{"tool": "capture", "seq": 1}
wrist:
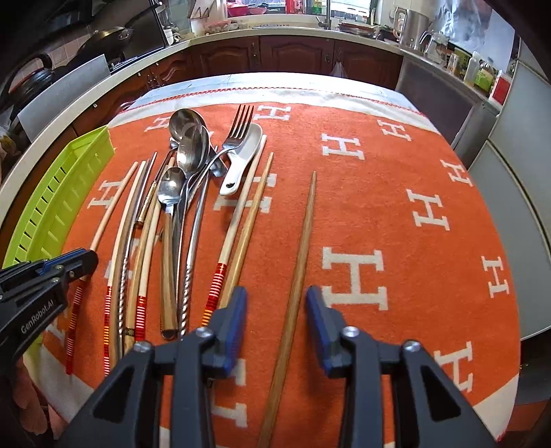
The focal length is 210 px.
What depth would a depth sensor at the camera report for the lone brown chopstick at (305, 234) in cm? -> 15.0
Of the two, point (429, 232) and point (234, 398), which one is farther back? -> point (429, 232)
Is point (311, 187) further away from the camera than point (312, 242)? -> yes
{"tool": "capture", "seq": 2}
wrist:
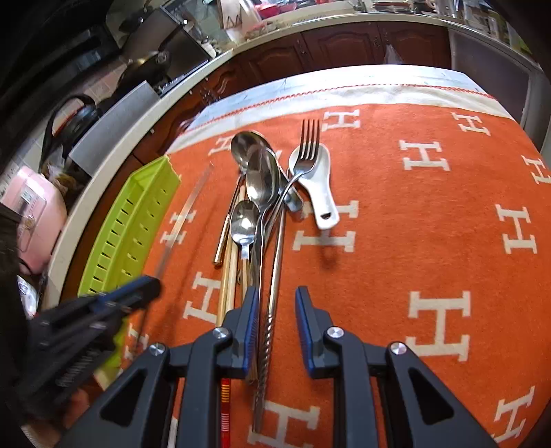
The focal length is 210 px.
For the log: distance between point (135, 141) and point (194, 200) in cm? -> 34.1
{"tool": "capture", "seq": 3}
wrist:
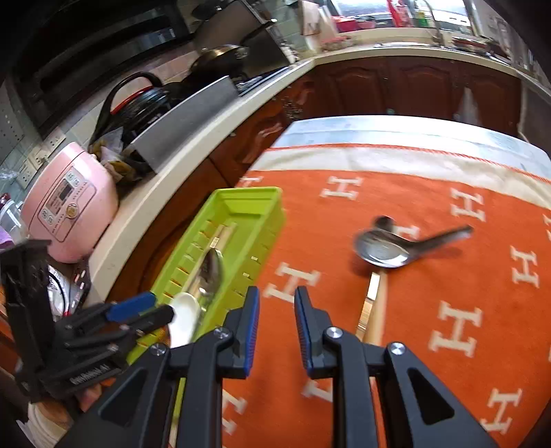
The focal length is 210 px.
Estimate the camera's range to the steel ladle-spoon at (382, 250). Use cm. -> 18.3
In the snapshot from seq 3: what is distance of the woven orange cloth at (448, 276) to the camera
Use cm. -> 14.8
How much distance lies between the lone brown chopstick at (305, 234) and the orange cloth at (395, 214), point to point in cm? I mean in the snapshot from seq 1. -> 8.6
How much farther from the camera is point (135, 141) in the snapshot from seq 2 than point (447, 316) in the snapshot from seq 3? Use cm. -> 26.4
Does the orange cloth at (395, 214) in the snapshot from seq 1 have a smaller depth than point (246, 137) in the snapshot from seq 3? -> yes
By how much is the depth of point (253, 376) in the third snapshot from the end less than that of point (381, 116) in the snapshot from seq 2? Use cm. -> 9.3
